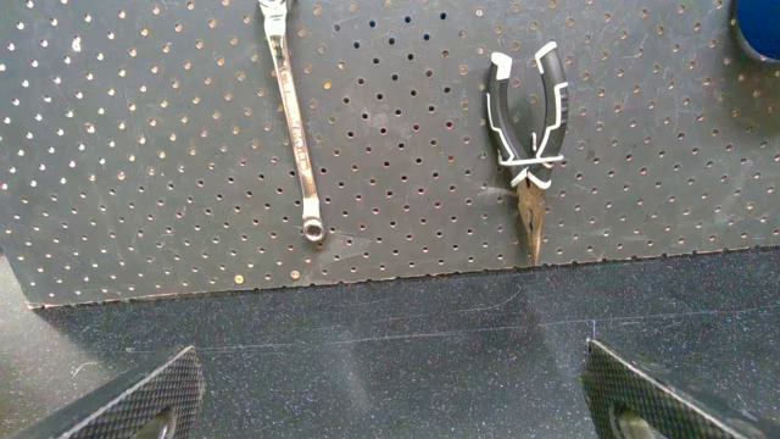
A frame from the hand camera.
Is the pegboard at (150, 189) positioned to the left or right of the gripper in this frame?
=> left
Determine the lateral and vertical displacement of the end effector required to align it with the silver wrench in the gripper's frame. (in m) Just the number. Use signs: + is right and down.
=> -0.089, -0.074
Camera view: the pliers at (534, 160) left or right of the gripper?
=> right
How far forward must the end effector still travel before its fingertips draw even with the pliers at (534, 160)? (in m) Just the number.
=> 0.208
how much further forward from the fingertips to the pegboard
(in m) Just the number.
=> 0.226
